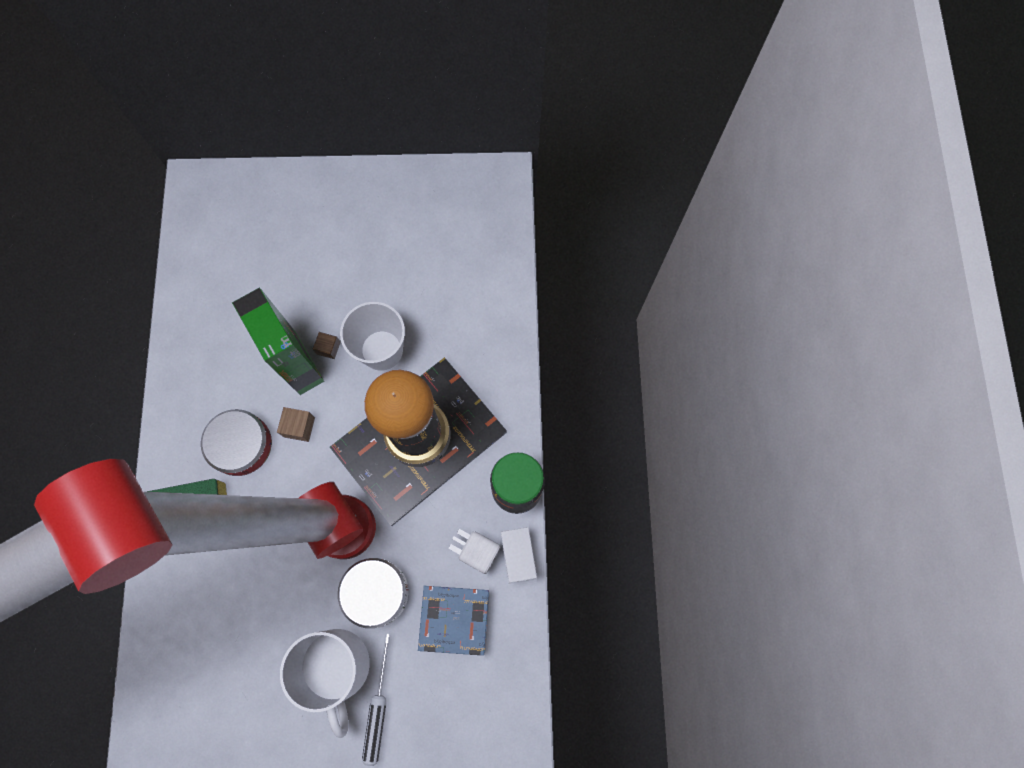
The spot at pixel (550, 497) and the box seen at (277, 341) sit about 41.0 inches from each other.
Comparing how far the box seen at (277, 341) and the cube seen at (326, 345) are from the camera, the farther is the cube.
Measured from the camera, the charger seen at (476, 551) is 38.6 inches away.
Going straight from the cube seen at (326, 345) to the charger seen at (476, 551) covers 13.5 inches.
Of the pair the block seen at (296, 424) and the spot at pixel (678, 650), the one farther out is the spot at pixel (678, 650).
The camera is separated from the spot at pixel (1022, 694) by 20.3 inches.
